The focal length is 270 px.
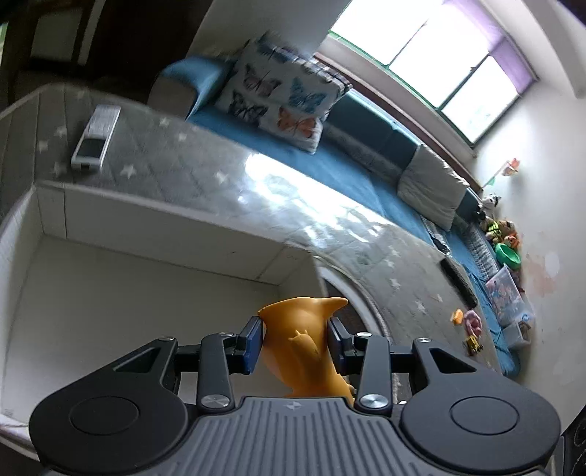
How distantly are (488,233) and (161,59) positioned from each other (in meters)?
2.91

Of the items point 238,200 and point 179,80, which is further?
point 179,80

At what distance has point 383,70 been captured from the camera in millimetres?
1853

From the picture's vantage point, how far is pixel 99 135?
274 millimetres

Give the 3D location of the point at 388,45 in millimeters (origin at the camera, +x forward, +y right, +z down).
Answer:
(1767, 831, -1889)

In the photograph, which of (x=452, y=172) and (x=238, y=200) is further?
(x=452, y=172)

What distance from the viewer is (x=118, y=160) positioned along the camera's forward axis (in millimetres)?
291

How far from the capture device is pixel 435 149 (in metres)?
2.06

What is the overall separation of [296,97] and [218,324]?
1383 millimetres

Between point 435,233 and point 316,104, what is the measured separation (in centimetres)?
117.4

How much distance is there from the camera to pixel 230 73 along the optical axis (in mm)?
1192

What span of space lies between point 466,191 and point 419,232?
860mm

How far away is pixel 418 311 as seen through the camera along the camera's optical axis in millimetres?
443

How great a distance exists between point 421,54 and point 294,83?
1.60m

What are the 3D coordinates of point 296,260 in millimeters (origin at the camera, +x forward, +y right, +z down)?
(277, 1, 4)

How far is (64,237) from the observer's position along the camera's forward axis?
187mm

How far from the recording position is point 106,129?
0.29 meters

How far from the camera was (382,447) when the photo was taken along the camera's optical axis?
0.04 metres

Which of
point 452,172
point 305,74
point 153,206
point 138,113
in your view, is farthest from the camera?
point 452,172

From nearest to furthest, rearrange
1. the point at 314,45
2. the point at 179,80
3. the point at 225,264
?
the point at 225,264
the point at 179,80
the point at 314,45

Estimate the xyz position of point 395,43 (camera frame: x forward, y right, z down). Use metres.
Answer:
(1.744, 0.896, -1.911)

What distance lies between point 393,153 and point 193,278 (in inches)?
71.80

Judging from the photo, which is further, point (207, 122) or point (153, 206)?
point (207, 122)
